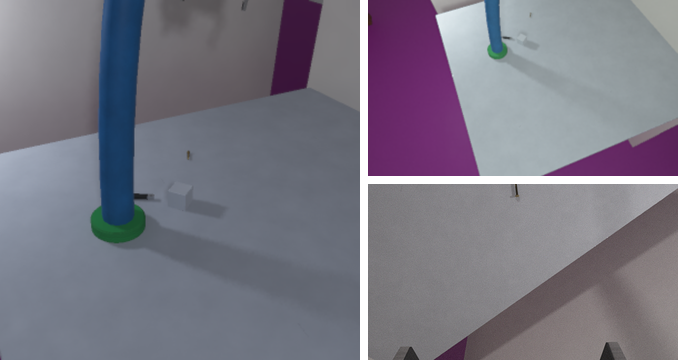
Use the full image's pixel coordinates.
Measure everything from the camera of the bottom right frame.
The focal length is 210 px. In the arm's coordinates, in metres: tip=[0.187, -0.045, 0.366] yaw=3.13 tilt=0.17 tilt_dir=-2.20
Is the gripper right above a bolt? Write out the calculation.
Bolt: pixel (516, 191)
Spot straight below the gripper: (502, 222)
Error right in the image ≈ 0.028 m
Error up in the image ≈ 0.052 m
Image right, in the arm's axes = (cos(yaw), sin(yaw)) = (cos(3.13), sin(3.13)) = (-1.000, 0.012)
Image up, in the arm's axes = (-sin(yaw), cos(yaw)) = (-0.012, -1.000)
Move = error right · image right + error up · image up = 0.028 · (-1.000, 0.012) + 0.052 · (-0.012, -1.000) = (-0.029, -0.052) m
Target = tip + move = (0.187, -0.045) + (-0.029, -0.052) = (0.158, -0.097) m
Distance to move = √((-0.029)² + (-0.052)²) = 0.060 m
Lined up (within 0.02 m)? 0.060 ≥ 0.02, so no
